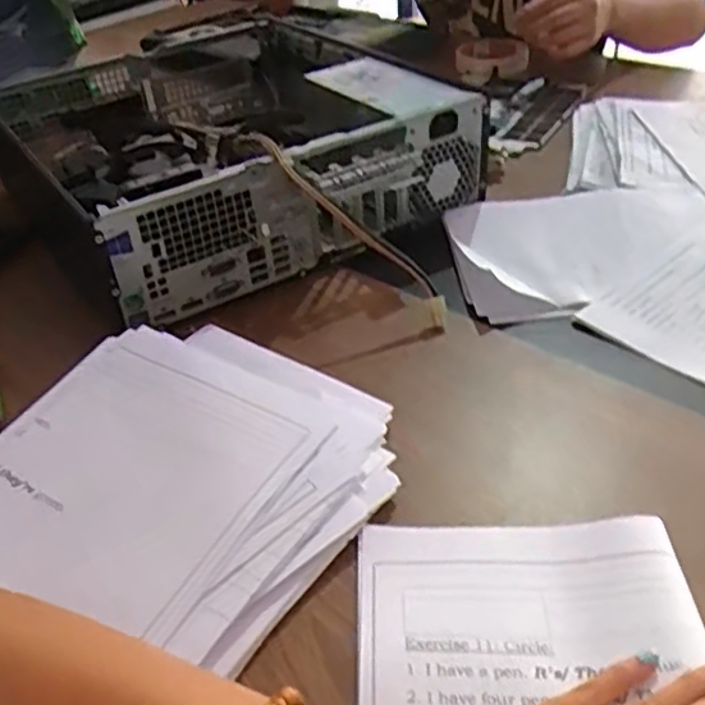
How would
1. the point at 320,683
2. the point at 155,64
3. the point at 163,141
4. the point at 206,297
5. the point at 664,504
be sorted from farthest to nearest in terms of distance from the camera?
the point at 155,64, the point at 163,141, the point at 206,297, the point at 664,504, the point at 320,683

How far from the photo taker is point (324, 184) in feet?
1.769

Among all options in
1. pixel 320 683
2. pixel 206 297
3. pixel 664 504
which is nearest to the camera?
pixel 320 683

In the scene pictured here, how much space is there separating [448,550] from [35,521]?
0.211 meters

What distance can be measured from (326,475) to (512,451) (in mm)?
114

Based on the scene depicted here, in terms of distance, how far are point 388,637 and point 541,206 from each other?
0.423 meters

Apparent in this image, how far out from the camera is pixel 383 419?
0.430 metres

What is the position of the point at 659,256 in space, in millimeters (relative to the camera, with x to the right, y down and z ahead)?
(225, -70, 557)

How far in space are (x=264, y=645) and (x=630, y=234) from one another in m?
0.422

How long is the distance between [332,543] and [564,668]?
119 mm

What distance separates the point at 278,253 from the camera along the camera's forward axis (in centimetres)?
56.2

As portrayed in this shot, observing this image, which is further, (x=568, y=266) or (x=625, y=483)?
(x=568, y=266)

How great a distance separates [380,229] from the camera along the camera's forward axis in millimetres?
606

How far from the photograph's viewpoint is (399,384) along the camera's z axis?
0.470m

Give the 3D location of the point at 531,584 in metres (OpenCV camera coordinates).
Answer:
(0.084, 0.109, 0.349)

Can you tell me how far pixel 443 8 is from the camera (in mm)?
1113

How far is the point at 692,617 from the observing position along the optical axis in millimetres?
319

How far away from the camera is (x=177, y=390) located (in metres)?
0.422

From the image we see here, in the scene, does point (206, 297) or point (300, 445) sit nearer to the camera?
point (300, 445)

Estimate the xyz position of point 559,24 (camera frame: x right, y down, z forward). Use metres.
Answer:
(0.222, -0.352, 0.820)

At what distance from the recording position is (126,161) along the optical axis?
618 mm

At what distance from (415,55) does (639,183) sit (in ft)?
1.650

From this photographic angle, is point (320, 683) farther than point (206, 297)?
No
